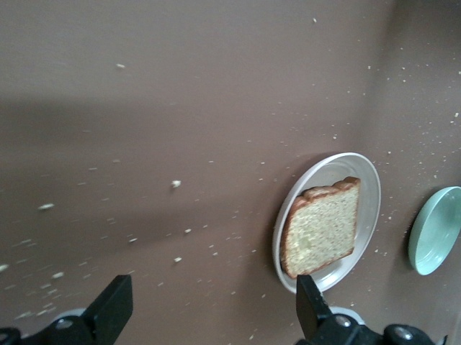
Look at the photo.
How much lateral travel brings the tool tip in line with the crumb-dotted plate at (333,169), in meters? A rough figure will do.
right: 0.14 m

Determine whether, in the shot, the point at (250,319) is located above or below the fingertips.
below

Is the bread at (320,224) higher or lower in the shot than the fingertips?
higher

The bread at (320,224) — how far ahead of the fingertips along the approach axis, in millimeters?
182 mm

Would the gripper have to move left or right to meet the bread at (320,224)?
right

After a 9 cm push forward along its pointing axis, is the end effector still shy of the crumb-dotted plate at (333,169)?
yes

